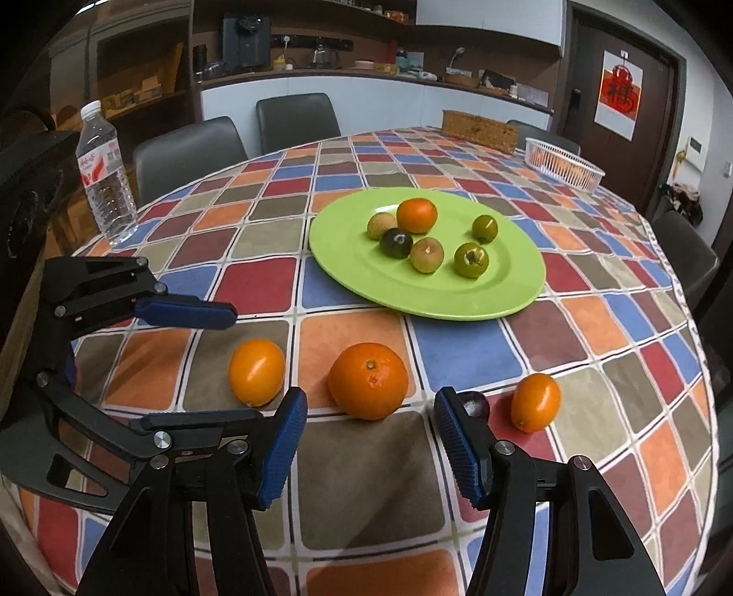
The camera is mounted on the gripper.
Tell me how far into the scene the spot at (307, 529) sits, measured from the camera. About 0.103 m.
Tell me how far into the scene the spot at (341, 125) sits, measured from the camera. About 1.212 m.
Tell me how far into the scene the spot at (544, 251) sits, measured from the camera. About 0.285 m.
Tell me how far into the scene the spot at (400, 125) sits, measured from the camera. About 1.549 m.
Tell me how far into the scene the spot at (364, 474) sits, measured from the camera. About 0.125 m.
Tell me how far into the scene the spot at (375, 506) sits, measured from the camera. About 0.113 m.
